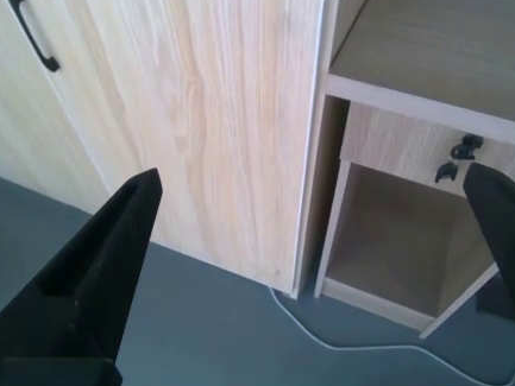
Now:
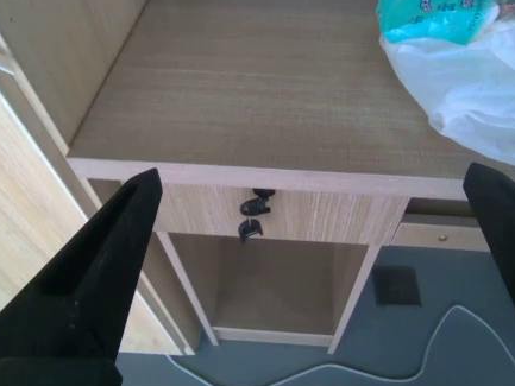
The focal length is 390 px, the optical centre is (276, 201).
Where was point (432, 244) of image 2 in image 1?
out of view
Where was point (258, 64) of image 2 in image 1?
[485, 38]
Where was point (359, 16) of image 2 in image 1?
out of view
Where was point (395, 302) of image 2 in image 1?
[496, 312]
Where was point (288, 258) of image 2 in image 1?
[405, 238]
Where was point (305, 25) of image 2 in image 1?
out of view
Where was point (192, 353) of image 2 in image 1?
[295, 297]
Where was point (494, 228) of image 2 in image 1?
on the gripper
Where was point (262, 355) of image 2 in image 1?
[357, 319]
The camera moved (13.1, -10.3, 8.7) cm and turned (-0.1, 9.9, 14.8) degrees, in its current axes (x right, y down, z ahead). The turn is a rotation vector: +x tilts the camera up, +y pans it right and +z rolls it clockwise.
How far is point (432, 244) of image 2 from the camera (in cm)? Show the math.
In image 1: out of view, so can't triangulate
Depth by eye ~ 45.0 cm
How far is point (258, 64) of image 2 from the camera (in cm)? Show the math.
In image 1: (485, 38)
Lens distortion: small
Without the rotation = (485, 38) rotated by (0.1, -9.9, -14.8) degrees = (362, 11)
Parallax in x = 362 - 258 = 104 px
Pixels from centre = 362 - 276 = 86 px
Depth = (focal length * move right - pixels from centre * move ahead) / parallax = (390 * 13.1 - 86 * 8.7) / 104 = (5109 - 748.2) / 104 = 4360.8 / 104 = 41.9 cm
